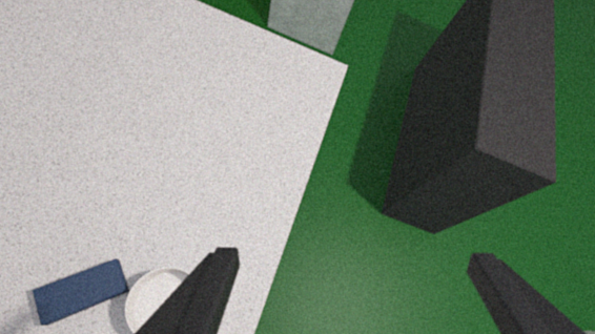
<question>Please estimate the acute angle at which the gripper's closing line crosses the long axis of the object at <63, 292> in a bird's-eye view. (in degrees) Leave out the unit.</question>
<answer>28</answer>
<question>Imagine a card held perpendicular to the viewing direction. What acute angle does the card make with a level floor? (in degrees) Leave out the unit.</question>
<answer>27</answer>
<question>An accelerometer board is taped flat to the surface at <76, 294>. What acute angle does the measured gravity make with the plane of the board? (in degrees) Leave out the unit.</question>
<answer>90</answer>
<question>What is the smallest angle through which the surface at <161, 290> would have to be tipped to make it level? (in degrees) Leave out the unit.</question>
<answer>0</answer>
